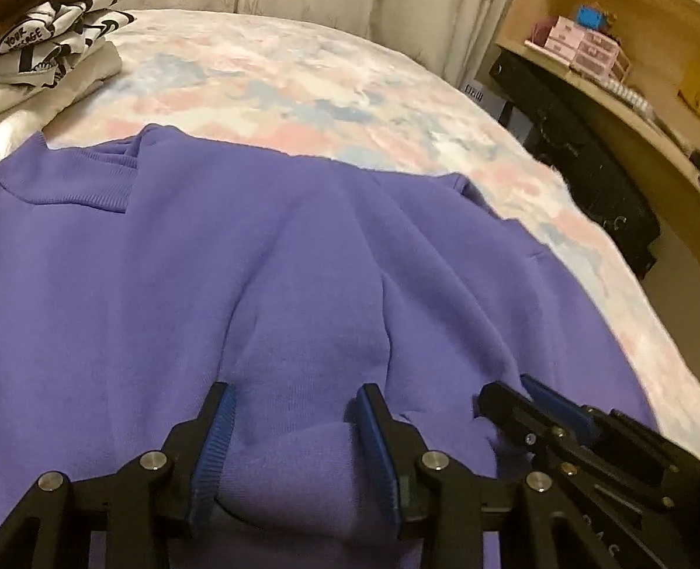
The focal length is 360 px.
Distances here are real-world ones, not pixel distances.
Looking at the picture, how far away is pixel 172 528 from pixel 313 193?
0.493 ft

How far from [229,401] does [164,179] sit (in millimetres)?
109

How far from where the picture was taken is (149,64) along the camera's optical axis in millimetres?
405

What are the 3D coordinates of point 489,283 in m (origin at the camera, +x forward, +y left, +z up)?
(0.198, -0.081, 0.001)

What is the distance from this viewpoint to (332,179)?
7.38 inches

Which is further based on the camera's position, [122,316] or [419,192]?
[419,192]

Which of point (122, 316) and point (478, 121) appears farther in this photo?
point (478, 121)

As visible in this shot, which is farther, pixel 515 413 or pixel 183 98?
pixel 183 98

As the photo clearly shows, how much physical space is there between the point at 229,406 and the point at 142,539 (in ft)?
0.18

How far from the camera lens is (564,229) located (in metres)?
0.49

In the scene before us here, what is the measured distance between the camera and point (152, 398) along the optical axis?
0.324ft

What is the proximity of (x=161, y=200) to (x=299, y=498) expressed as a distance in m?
0.13

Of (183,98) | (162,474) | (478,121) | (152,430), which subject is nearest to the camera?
(162,474)

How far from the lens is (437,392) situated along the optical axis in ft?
0.46

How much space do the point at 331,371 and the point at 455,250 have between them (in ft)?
0.39

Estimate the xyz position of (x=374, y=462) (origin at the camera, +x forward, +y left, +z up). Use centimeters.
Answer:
(8.6, -0.8, -4.6)

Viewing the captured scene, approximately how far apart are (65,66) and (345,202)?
0.29m

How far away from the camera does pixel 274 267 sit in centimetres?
13.6

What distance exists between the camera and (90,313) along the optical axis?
113mm

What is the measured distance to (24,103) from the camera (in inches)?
7.44

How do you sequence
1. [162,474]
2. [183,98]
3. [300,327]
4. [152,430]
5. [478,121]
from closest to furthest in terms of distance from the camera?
1. [162,474]
2. [152,430]
3. [300,327]
4. [183,98]
5. [478,121]

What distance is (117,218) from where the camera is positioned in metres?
0.15

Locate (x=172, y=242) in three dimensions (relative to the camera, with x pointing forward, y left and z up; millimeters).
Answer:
(133, 71, 17)
